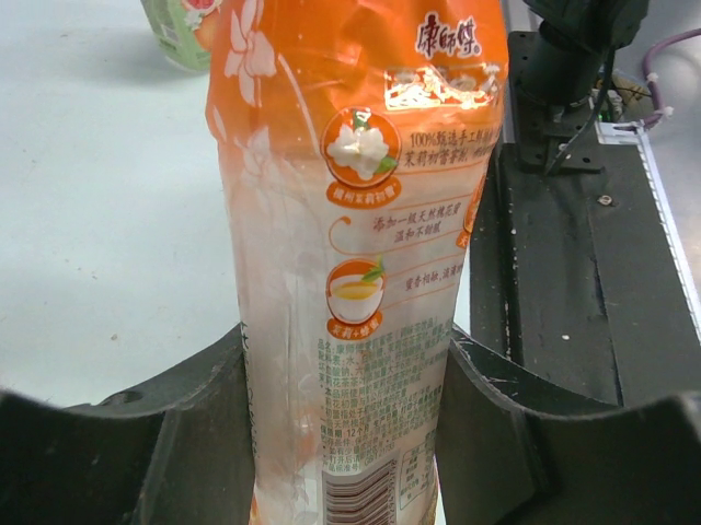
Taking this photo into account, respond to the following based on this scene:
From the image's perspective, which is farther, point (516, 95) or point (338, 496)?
point (516, 95)

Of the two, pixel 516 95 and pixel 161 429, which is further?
pixel 516 95

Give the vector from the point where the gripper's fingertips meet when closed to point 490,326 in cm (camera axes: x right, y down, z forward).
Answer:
(9.7, 2.5, 15.1)

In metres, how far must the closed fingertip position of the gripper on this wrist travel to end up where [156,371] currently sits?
0.20

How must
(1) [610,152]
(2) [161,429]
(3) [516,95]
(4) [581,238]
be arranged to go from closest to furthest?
(2) [161,429] < (4) [581,238] < (1) [610,152] < (3) [516,95]

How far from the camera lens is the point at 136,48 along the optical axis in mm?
478

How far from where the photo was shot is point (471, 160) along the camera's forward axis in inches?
3.11

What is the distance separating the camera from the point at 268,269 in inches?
3.38

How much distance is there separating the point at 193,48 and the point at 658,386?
488 mm

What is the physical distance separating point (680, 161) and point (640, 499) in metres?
0.43

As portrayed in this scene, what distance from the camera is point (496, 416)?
0.07 meters

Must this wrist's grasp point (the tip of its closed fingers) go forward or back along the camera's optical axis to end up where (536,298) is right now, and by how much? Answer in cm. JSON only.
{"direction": "forward", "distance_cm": 15.8}

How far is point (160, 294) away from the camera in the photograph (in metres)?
0.32

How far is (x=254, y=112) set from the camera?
72 millimetres

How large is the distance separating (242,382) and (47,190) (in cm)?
37.5

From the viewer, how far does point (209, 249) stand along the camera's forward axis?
13.24 inches

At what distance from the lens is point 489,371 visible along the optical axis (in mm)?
89

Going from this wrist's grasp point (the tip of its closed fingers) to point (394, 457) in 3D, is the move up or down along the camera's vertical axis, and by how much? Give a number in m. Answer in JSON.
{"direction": "down", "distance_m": 0.031}

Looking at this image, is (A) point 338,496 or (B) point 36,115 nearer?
(A) point 338,496

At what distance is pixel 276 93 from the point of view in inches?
2.73

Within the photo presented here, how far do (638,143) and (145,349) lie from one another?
44.4 cm

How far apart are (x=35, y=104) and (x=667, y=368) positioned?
1.965 ft

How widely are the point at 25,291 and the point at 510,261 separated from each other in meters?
0.37

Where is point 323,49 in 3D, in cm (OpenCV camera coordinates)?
(-0.5, -3.3, 6.5)

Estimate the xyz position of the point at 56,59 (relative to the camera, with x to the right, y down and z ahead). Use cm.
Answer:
(-33.1, -23.0, 47.1)

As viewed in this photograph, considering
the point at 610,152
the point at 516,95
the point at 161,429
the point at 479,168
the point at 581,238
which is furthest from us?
the point at 516,95

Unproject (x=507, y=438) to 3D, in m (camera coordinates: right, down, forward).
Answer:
(0.024, 0.027, 0.066)
